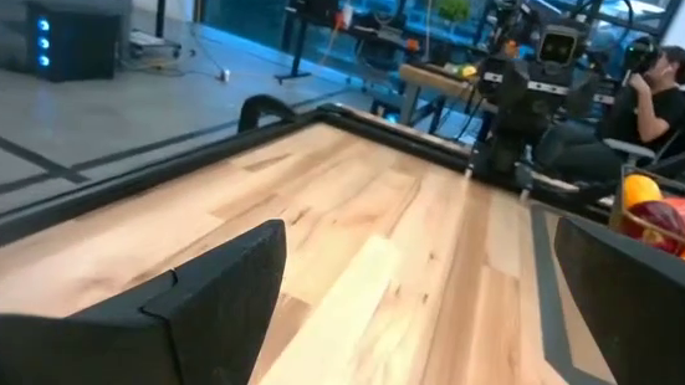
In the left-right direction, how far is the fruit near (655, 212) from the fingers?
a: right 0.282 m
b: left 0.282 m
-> a
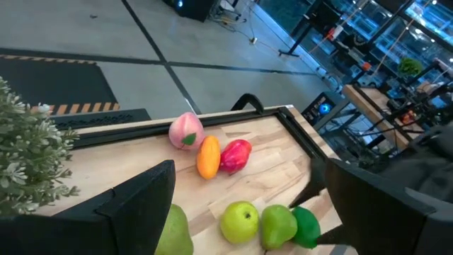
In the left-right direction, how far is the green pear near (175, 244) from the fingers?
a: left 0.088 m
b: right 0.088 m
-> a
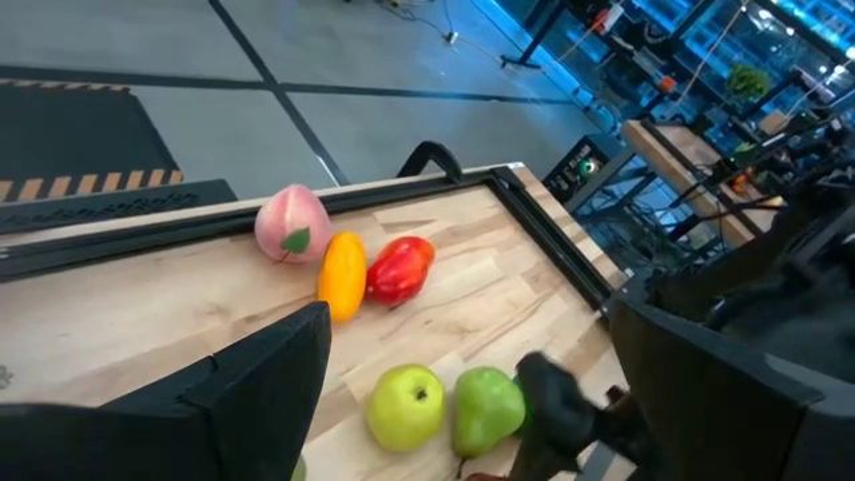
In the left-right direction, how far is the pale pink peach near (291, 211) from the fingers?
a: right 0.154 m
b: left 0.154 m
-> b
